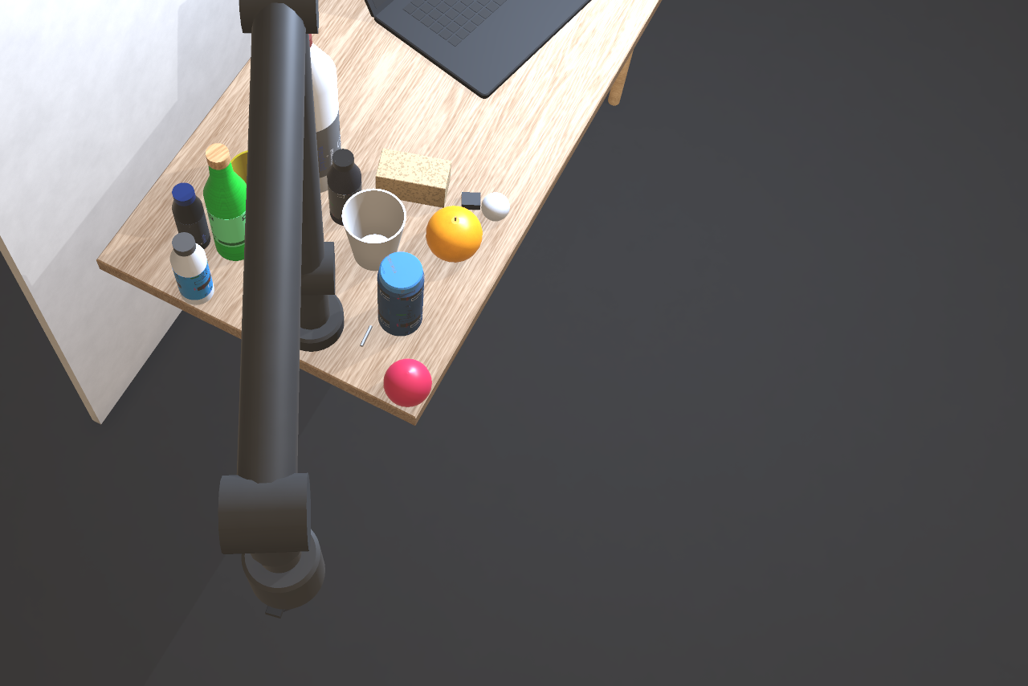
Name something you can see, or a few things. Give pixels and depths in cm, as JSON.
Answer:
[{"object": "bottle", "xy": [342, 182], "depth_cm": 179.2}]

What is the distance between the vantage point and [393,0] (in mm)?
2065

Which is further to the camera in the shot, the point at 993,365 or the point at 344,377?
the point at 993,365

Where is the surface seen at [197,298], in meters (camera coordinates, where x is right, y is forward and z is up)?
(-0.445, 1.794, 0.063)

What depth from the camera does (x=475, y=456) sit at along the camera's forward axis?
2.607 metres

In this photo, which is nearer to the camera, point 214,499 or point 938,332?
point 214,499

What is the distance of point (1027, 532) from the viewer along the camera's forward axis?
2.641 meters

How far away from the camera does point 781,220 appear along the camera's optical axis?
292.5cm

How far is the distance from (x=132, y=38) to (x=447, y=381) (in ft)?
3.239

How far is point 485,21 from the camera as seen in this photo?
206.4cm

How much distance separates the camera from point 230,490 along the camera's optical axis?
3.627 ft

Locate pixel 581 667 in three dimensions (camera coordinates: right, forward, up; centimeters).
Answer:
(13.0, 243.8, -62.1)

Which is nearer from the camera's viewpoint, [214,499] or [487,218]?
[487,218]

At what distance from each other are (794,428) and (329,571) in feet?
3.320

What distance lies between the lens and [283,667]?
2.390 meters

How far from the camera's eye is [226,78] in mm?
2383

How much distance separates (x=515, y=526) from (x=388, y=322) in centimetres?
88.3

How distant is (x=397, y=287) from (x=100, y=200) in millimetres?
724
